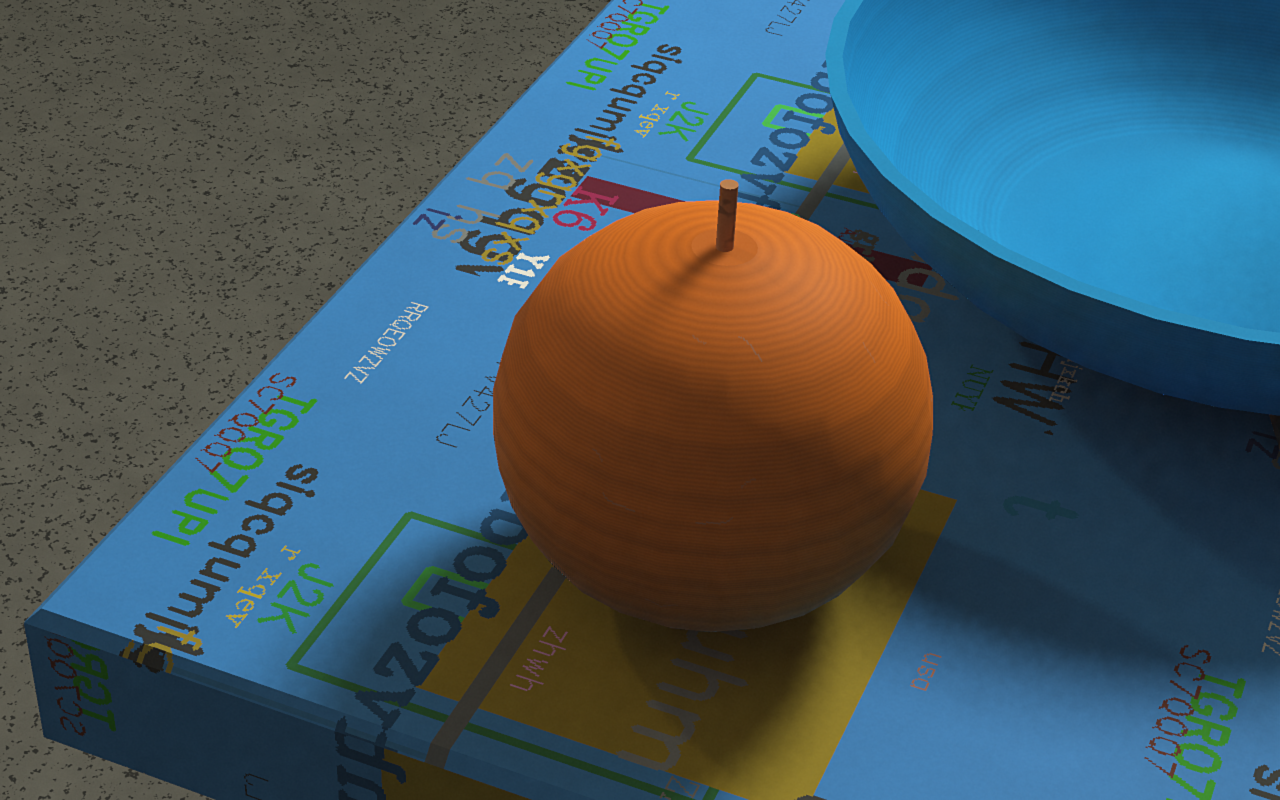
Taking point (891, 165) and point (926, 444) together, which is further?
point (891, 165)

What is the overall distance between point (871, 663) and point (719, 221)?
0.071 m

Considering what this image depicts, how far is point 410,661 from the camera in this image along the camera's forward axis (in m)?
0.329

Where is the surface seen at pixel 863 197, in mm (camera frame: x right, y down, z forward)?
(43, -39, 433)

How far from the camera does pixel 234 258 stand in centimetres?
167.4

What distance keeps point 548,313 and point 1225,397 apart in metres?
0.108

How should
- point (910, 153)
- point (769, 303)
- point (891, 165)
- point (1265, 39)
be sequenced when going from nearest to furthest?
1. point (769, 303)
2. point (891, 165)
3. point (910, 153)
4. point (1265, 39)

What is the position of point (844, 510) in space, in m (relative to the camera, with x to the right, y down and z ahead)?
(0.028, 0.015, 0.306)

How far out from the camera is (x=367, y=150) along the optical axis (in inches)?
70.90

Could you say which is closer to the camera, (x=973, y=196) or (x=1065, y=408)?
(x=1065, y=408)

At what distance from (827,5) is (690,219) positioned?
0.619ft

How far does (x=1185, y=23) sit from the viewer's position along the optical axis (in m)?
0.453

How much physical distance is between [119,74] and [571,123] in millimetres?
1505

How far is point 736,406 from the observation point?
29.9 cm

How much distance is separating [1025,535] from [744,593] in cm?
6.6

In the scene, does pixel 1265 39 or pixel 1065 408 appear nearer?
pixel 1065 408

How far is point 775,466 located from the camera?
0.983 feet

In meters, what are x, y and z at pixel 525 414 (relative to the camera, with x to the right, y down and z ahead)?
(-0.016, 0.002, 0.312)

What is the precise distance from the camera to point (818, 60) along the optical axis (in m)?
0.475

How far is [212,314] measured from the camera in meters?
1.618

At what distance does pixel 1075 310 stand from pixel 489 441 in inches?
3.80

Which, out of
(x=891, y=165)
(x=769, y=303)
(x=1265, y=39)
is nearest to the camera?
(x=769, y=303)

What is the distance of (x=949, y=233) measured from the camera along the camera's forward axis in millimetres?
354
